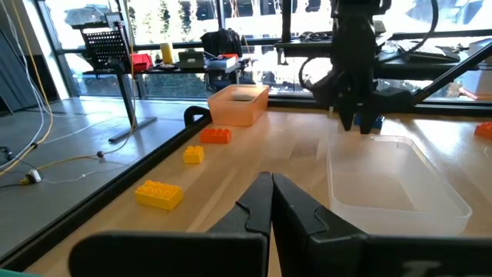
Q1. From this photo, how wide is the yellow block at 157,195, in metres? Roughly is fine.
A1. About 0.04 metres, judging by the image.

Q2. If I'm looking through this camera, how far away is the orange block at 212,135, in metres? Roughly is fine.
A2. Depth: 0.56 metres.

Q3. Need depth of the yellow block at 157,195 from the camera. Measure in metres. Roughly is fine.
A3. The depth is 0.36 metres.

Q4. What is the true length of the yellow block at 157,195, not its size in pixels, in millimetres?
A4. Maybe 70 millimetres.

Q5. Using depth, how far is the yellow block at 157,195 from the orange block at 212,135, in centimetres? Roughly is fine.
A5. Around 23 centimetres.

